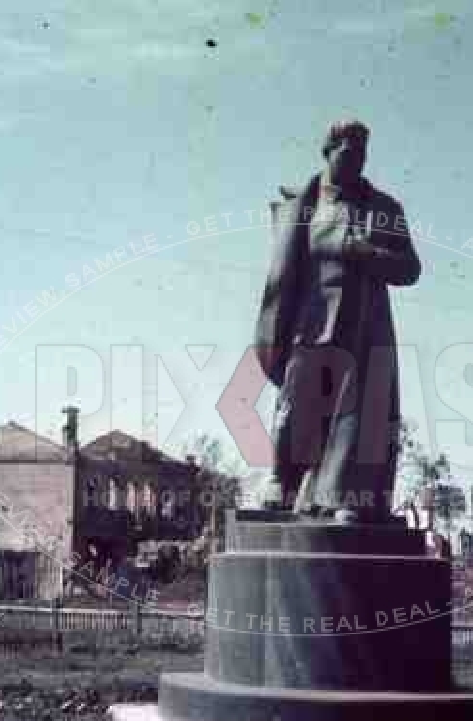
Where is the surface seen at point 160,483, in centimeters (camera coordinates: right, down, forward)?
(-246, 398, 4470)

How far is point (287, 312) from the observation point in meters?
11.3

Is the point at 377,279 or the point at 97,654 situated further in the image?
the point at 97,654

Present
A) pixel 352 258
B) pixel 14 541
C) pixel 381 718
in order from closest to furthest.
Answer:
pixel 381 718
pixel 352 258
pixel 14 541

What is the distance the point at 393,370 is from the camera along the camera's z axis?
1108cm

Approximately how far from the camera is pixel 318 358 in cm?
1115

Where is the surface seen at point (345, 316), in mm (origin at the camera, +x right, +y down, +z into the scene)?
(869, -354, 11073)

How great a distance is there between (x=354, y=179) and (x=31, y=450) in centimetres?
3629

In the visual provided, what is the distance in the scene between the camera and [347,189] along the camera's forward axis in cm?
1125

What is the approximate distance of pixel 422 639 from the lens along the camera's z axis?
9.88m

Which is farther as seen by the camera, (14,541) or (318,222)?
(14,541)

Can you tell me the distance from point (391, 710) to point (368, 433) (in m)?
2.46

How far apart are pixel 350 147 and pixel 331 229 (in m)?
0.68

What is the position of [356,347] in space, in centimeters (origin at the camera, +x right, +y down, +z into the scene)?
(96, -11, 1107)

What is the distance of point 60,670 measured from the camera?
55.2 feet

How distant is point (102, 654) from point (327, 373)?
9.93m

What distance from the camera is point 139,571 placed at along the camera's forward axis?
119 ft

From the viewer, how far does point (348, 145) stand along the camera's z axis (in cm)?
1120

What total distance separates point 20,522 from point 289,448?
3466 centimetres

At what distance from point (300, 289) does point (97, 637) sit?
12.3m

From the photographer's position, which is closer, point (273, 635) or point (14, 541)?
point (273, 635)

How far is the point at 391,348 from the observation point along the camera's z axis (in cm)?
1114

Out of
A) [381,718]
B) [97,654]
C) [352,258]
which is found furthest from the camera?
[97,654]
